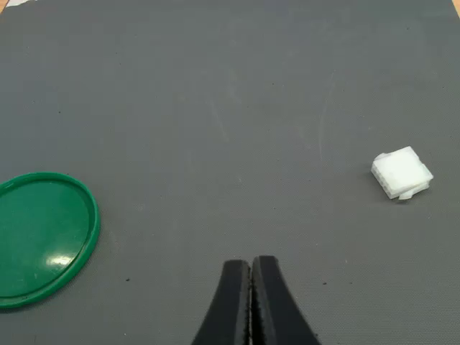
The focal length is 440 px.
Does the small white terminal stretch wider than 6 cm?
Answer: no
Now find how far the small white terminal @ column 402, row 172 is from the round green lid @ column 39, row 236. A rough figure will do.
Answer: 21 cm
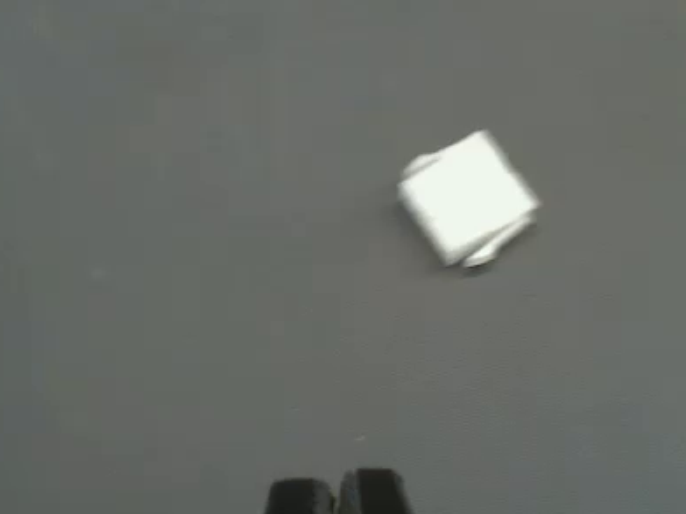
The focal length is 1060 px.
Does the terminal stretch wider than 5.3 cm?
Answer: no
